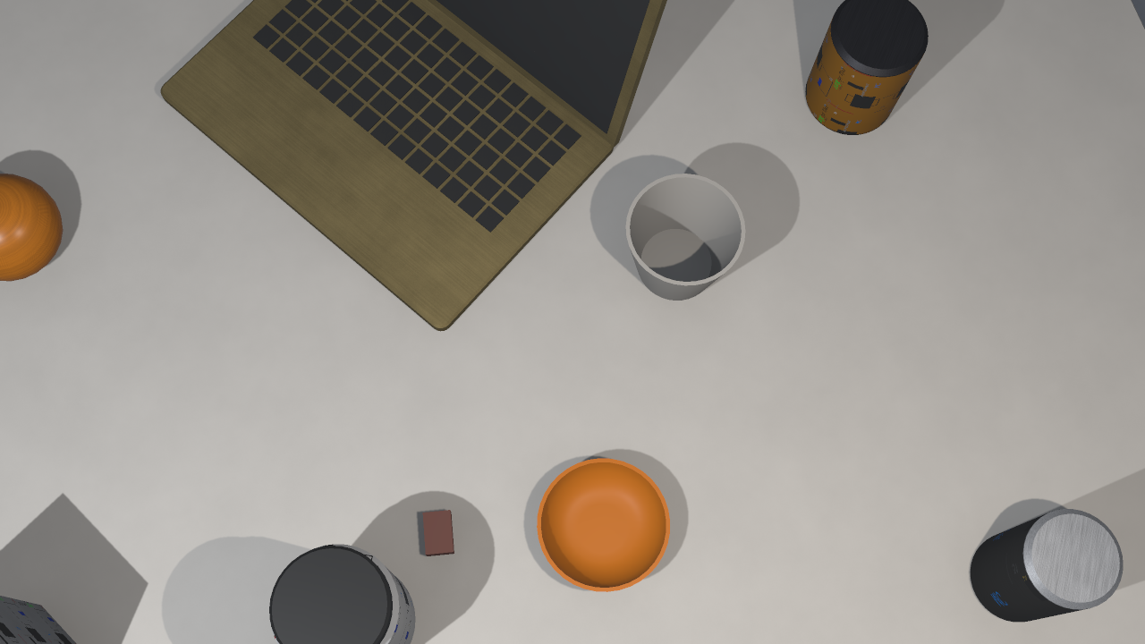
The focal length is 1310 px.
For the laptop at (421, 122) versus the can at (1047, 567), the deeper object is the laptop.
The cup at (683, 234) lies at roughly 1047 mm from the camera.
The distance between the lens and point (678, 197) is 1007 mm.
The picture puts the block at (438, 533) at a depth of 966 mm.
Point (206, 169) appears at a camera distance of 1060 mm.
